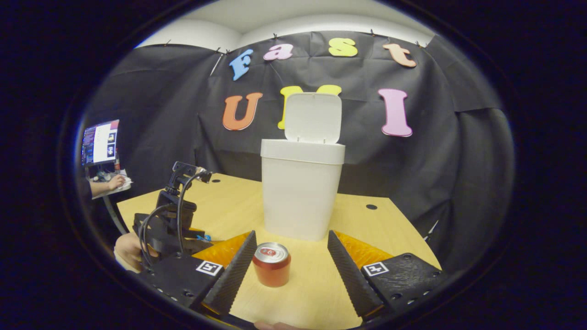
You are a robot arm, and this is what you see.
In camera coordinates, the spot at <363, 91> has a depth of 61.6 centimeters.
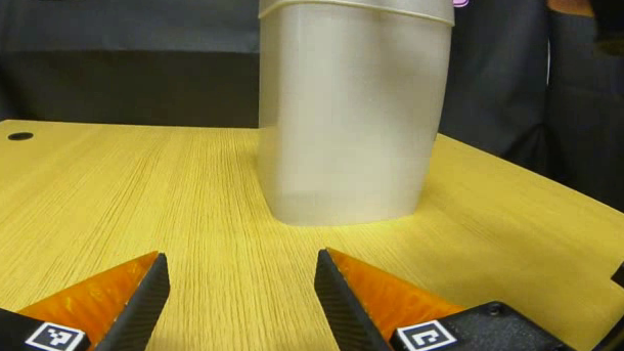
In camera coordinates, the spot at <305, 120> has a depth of 27.6 centimeters.
